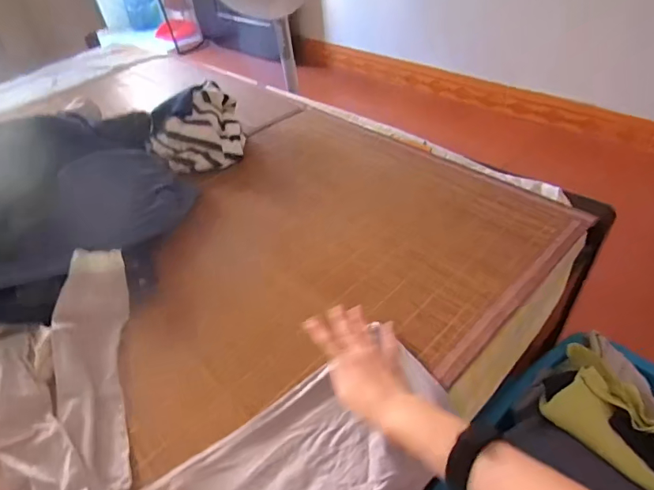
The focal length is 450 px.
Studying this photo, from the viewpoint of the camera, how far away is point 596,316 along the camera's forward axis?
4.295 feet

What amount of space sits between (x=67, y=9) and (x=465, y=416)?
8.582 feet

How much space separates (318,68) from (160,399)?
2127 mm

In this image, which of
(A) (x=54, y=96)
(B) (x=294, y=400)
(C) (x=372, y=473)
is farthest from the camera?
(A) (x=54, y=96)

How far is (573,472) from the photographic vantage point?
60.4 cm

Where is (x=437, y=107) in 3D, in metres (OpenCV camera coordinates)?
(0.510, -0.633, 2.047)

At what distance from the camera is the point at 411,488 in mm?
493

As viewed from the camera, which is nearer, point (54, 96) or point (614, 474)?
point (614, 474)

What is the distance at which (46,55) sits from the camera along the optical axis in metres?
2.277

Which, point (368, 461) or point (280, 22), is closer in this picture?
point (368, 461)

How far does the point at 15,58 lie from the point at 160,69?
52.08 inches

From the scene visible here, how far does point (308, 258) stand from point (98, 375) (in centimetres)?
35.0

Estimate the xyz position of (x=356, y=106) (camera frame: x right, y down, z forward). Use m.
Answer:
(0.156, -0.730, 2.348)

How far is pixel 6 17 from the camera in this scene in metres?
2.093

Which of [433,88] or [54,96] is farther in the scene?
[433,88]

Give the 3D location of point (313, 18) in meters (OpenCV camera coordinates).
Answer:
(-0.072, -1.183, 2.330)

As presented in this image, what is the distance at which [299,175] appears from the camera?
0.896m

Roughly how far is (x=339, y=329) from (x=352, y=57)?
2002 millimetres

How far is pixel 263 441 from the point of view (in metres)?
0.520

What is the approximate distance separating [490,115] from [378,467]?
1655 mm

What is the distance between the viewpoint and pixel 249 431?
20.73 inches

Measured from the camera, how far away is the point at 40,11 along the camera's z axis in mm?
2159

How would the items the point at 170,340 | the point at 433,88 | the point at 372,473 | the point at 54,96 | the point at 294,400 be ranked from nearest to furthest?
1. the point at 372,473
2. the point at 294,400
3. the point at 170,340
4. the point at 54,96
5. the point at 433,88
